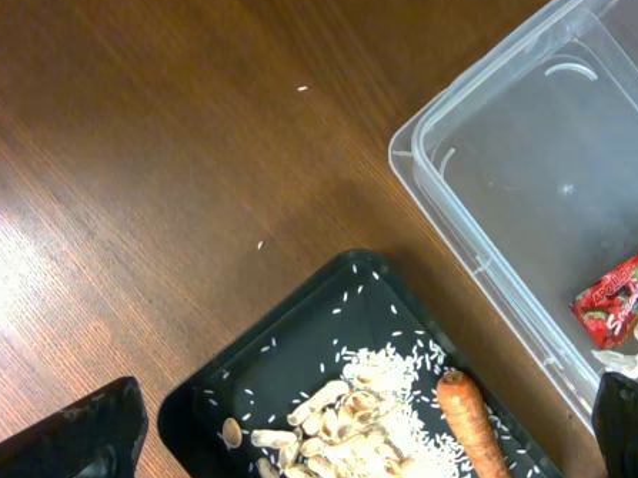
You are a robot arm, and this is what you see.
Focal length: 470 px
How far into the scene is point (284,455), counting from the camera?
33.7 cm

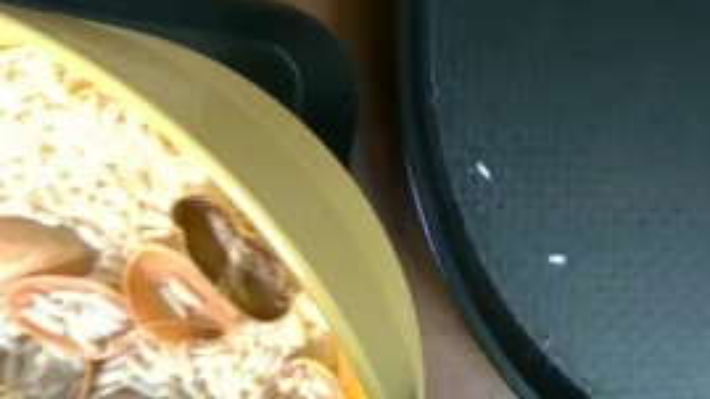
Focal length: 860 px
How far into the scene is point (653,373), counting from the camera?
30.0 cm

